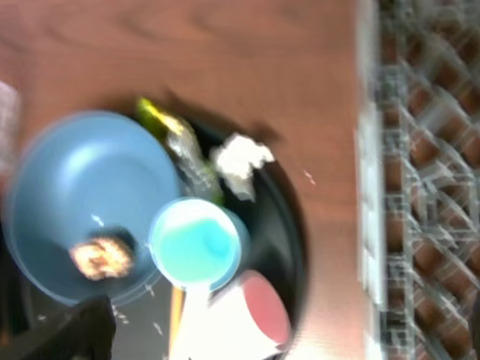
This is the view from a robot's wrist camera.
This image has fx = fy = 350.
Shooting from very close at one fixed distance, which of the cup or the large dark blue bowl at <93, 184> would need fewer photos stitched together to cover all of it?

the cup

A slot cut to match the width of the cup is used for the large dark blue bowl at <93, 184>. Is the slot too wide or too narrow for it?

too narrow

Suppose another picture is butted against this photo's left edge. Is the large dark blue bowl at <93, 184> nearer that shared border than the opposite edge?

yes

